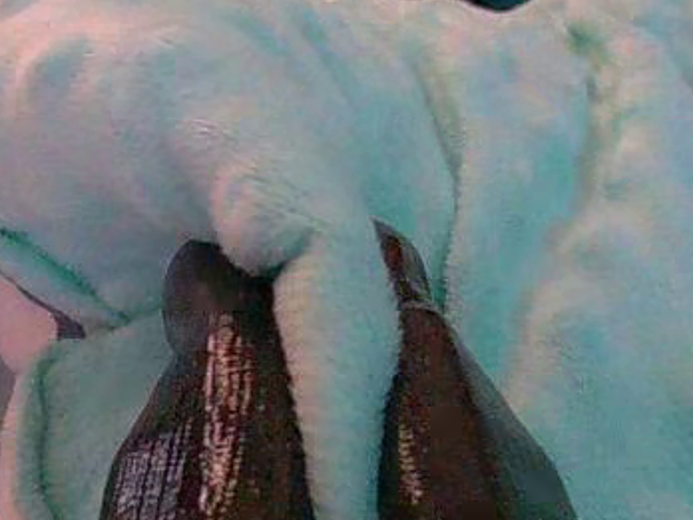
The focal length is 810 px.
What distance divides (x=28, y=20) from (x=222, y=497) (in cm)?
7.8

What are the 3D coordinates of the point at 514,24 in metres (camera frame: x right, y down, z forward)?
(0.032, -0.046, 0.159)

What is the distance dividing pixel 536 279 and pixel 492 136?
24mm

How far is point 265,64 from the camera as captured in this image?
0.094 meters

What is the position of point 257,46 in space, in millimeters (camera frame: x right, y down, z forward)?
(-11, -26, 98)

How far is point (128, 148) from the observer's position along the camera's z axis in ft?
0.285

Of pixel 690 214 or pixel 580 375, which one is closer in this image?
pixel 580 375

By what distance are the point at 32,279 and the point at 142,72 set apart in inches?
1.77

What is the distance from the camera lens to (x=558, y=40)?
0.163m

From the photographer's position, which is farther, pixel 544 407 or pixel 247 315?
pixel 544 407

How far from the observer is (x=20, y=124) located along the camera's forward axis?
0.325 ft

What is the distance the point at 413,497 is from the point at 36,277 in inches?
2.91

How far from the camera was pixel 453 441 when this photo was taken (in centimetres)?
6.6

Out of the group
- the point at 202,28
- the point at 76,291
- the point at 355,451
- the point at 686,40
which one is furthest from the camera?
the point at 686,40

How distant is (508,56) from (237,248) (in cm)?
8.9

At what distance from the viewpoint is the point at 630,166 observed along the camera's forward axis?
13.1 centimetres

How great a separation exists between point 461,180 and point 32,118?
0.197ft

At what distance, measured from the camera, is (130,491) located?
65 mm

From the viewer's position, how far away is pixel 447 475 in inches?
2.52

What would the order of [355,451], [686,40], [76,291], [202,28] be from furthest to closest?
[686,40]
[76,291]
[202,28]
[355,451]

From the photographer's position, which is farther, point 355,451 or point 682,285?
point 682,285

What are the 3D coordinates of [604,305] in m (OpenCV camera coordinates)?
(0.034, 0.006, 0.112)

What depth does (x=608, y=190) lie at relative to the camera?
12.8cm
